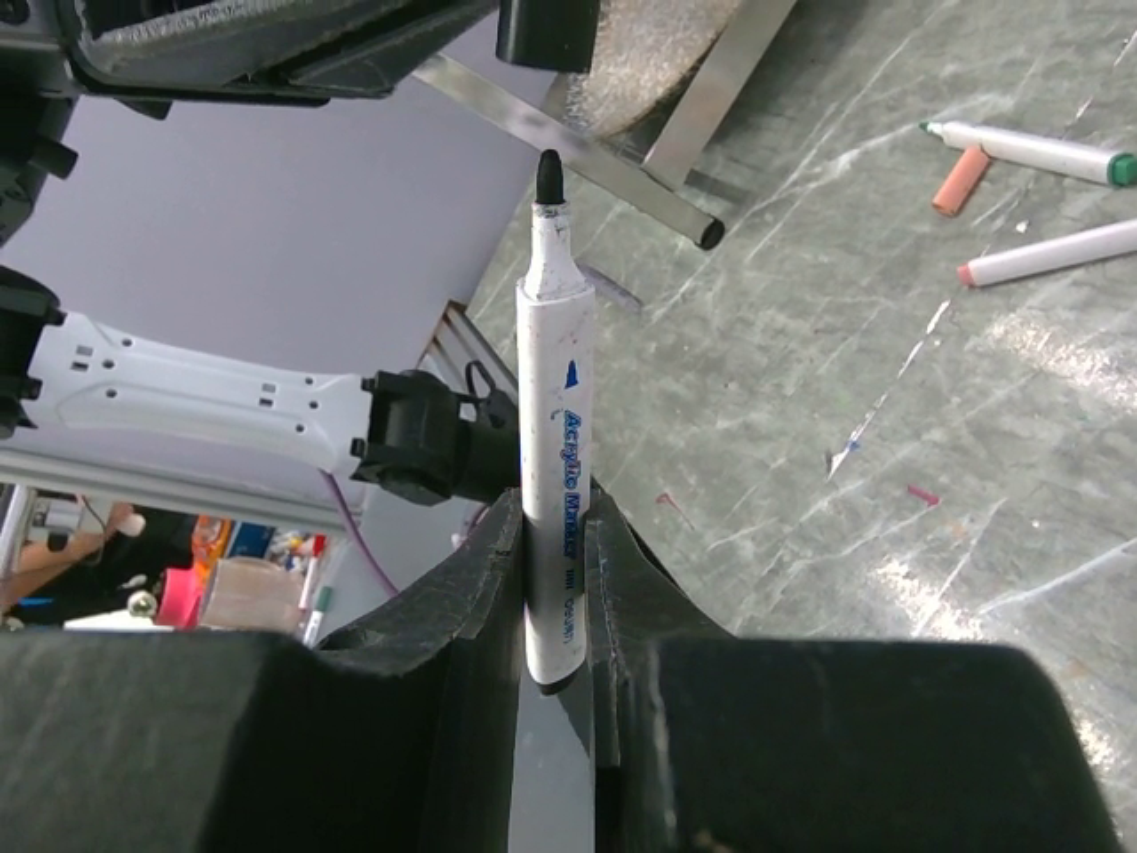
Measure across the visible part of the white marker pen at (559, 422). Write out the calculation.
Physical span ≈ 1.2 cm
Opposite edges: (521, 422), (590, 422)
Span in pixels = 590 − 521 = 69 px
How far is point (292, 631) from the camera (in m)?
0.924
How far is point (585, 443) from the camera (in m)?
0.124
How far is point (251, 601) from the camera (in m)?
0.888
